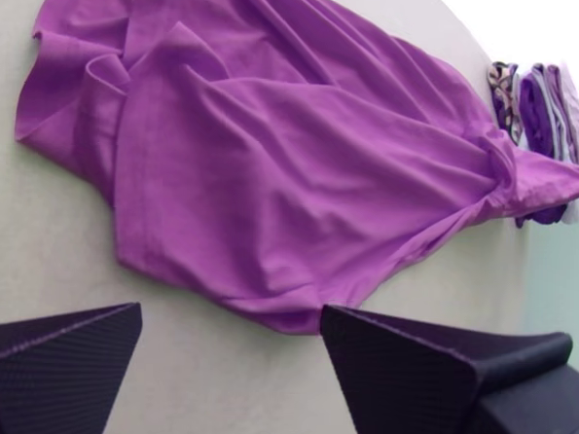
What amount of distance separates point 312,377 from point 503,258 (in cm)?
48.5

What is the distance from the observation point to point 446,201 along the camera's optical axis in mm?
322

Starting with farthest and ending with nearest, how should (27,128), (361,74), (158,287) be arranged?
(361,74) > (158,287) > (27,128)

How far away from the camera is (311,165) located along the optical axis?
232mm

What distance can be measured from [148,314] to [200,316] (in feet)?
0.11

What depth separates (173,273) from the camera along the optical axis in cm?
17.4

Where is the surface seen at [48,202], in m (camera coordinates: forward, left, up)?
(0.141, 0.123, 0.008)

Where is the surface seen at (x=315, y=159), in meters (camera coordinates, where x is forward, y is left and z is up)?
(0.233, -0.019, 0.040)

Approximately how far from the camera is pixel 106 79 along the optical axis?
0.456 feet

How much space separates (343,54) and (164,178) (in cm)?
18.6

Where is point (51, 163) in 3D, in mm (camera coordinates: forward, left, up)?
(142, 123, 29)

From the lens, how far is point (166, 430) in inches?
6.82

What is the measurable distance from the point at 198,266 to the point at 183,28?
0.14 meters

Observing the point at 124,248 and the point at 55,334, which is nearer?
the point at 55,334

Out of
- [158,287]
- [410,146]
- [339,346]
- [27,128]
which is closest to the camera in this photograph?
[339,346]

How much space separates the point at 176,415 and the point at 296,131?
20.2 centimetres

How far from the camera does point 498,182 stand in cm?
35.5

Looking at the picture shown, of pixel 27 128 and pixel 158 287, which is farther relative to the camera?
pixel 158 287

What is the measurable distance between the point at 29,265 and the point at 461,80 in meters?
0.46

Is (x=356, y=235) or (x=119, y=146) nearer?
(x=119, y=146)

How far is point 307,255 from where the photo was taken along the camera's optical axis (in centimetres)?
23.7

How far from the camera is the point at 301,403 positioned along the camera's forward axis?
0.783 ft

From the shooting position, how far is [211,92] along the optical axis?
0.564 feet
